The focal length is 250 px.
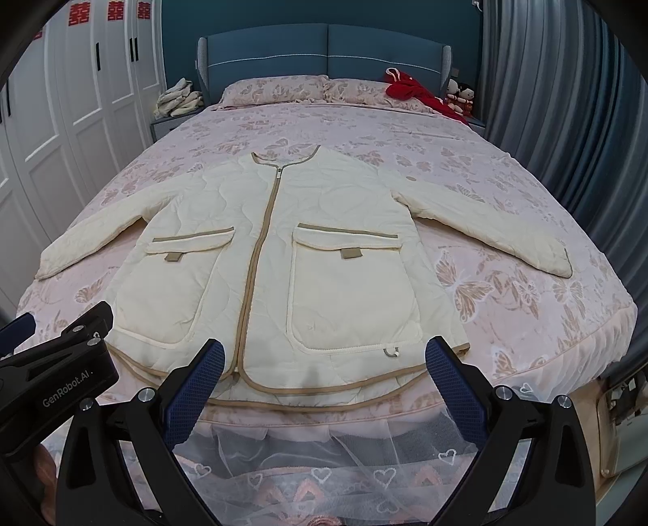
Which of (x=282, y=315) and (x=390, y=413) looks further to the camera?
(x=282, y=315)

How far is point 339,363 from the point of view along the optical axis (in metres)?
0.246

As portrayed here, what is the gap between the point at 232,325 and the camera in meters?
0.267

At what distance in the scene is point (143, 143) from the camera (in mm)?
1370

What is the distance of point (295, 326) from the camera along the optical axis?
0.268m

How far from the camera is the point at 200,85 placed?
4.513 ft

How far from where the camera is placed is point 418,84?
1275 millimetres

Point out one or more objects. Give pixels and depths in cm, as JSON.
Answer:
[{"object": "pink butterfly-print bed", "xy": [506, 291], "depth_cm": 33.6}]

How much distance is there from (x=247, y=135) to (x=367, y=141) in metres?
0.434

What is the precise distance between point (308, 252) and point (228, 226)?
0.155m

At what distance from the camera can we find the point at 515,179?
700mm

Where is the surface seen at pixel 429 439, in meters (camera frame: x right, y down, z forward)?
(0.109, 0.175, 0.204)

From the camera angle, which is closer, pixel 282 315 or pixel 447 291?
pixel 282 315

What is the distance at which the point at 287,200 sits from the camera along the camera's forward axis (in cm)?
45.2

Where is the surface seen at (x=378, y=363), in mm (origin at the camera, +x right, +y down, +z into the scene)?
(56, 95, 247)

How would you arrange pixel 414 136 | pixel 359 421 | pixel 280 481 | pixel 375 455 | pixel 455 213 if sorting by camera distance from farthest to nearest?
pixel 414 136 → pixel 455 213 → pixel 359 421 → pixel 375 455 → pixel 280 481

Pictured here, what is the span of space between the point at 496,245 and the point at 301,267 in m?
0.371

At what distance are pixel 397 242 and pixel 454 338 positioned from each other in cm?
17.0
